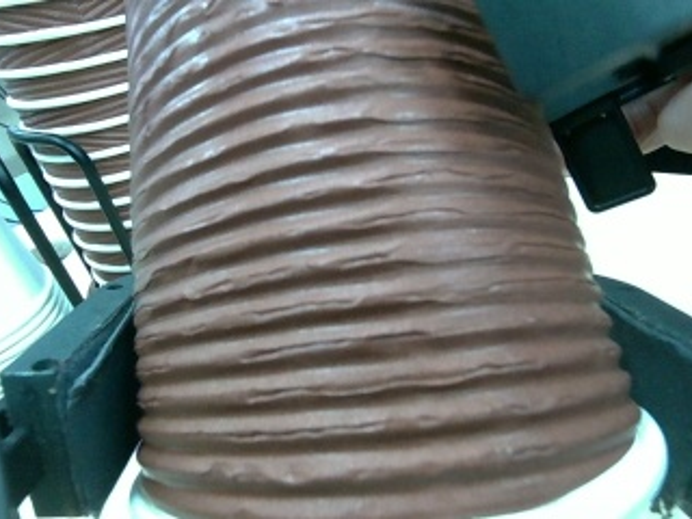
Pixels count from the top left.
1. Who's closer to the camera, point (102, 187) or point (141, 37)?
Point (141, 37), I think.
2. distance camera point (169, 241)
The depth is 62 mm.
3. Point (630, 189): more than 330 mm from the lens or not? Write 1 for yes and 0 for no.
0
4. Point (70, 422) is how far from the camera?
About 60 mm.
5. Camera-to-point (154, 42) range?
Approximately 66 mm.
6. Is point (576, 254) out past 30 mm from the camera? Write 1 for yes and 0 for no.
1
